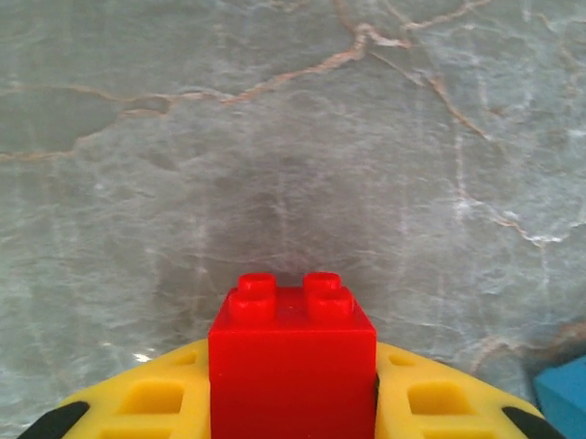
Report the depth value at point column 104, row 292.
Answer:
About 98 mm.
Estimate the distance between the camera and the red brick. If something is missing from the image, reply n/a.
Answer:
About 67 mm.
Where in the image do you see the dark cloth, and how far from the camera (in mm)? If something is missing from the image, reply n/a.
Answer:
n/a
